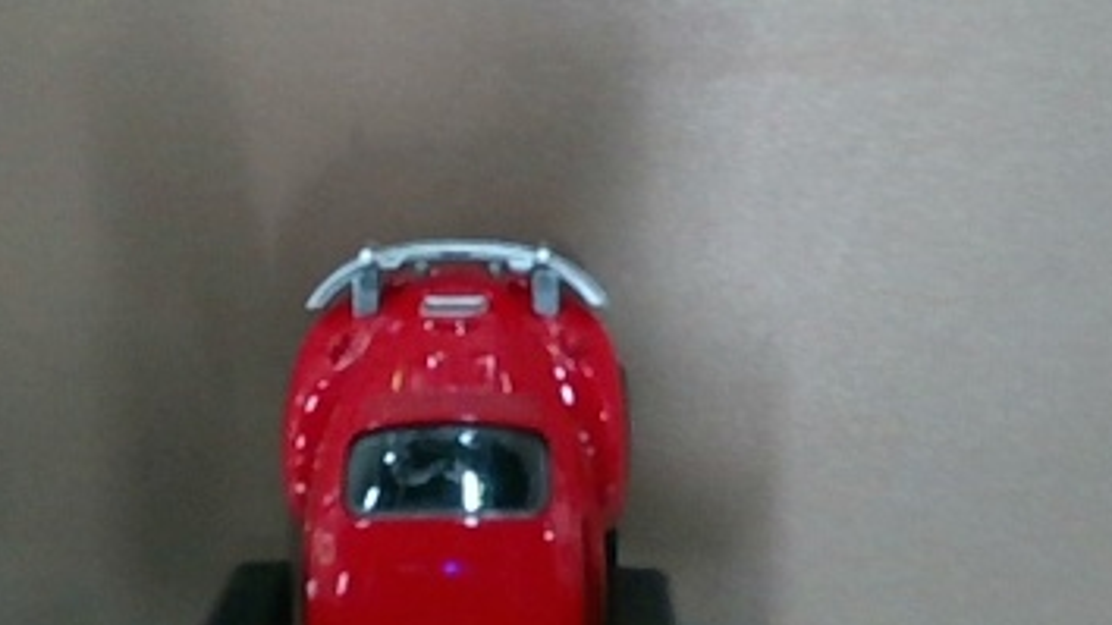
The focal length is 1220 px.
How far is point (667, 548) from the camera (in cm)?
18.1
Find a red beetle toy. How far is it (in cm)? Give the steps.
Position in the image: (457, 413)
Edges: (306, 595), (604, 595)
Apparent size = 604 - 306 = 298 px
Physical size ~ 3.4 cm
Distance = focal length * physical size / apparent size = 1220 * 3.4 / 298 = 13.9 cm
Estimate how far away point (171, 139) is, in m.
0.173
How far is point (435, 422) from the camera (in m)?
0.140
